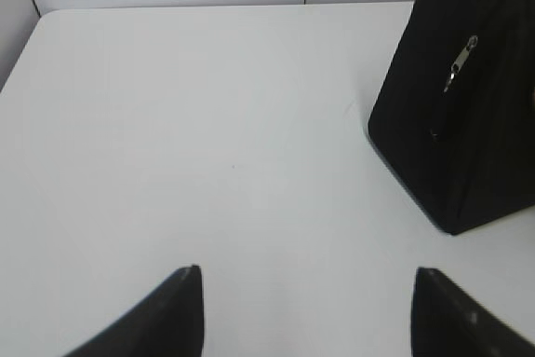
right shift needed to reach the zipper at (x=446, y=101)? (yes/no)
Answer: Yes
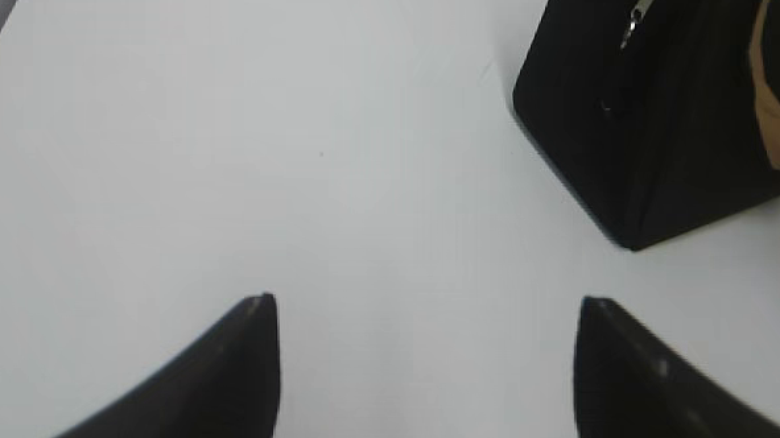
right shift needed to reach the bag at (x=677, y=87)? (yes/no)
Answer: Yes
